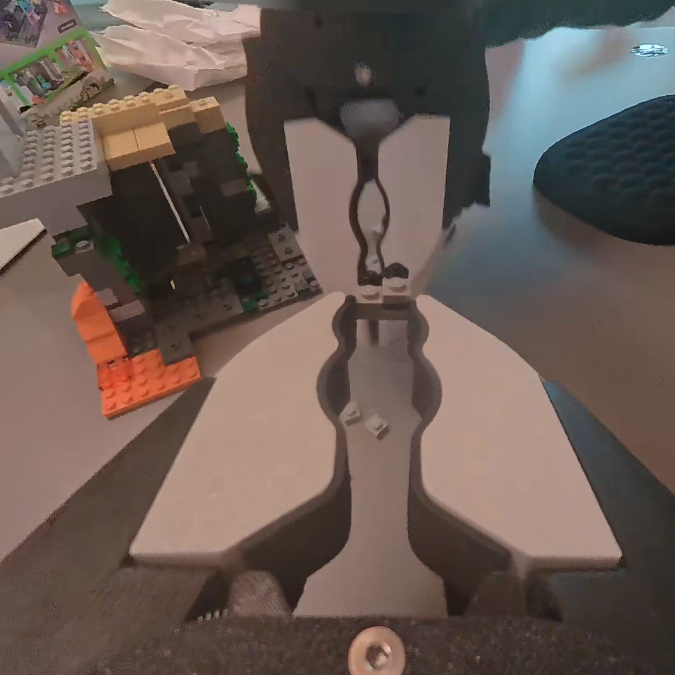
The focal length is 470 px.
[INFO] camera depth of pixel (x=267, y=474) (centimetres): 7.6
[INFO] Euclidean pixel (x=343, y=380)–pixel (x=267, y=474) (centimetres): 3.5
[INFO] front-most of pixel (x=467, y=630), pixel (x=42, y=404): pixel (x=467, y=630)
[INFO] far object pixel (x=7, y=178) vs pixel (x=343, y=380): pixel (x=7, y=178)
